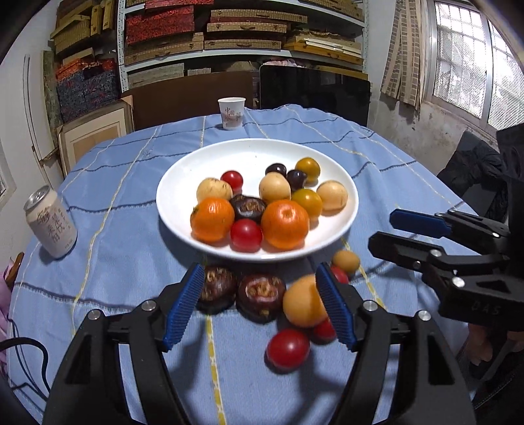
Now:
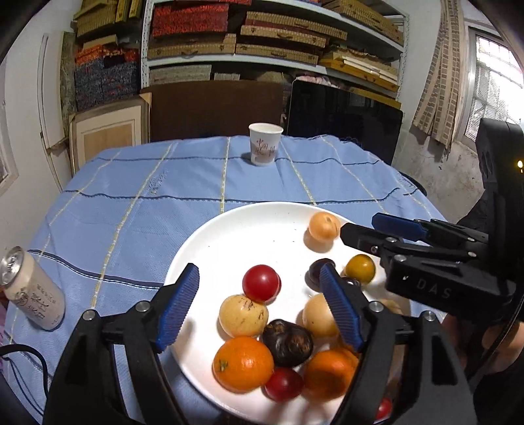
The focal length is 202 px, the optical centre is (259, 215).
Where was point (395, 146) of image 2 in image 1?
[367, 116]
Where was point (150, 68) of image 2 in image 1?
[127, 73]
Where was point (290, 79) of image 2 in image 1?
[257, 65]
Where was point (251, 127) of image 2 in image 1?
[219, 100]
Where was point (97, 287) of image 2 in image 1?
[106, 216]
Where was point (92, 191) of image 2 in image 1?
[96, 166]
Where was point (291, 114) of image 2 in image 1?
[263, 98]
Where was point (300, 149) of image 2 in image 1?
[266, 117]
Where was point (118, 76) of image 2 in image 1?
[99, 85]
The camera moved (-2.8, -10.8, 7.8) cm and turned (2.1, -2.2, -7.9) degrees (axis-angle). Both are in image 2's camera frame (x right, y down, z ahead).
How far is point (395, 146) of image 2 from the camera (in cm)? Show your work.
In image 1: (367, 116)
Lens distortion: too large to triangulate
Estimated depth ≈ 136.8 cm
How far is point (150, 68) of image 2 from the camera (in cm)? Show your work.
In image 1: (127, 73)
Lens distortion: too large to triangulate
Estimated depth ≈ 85.3 cm
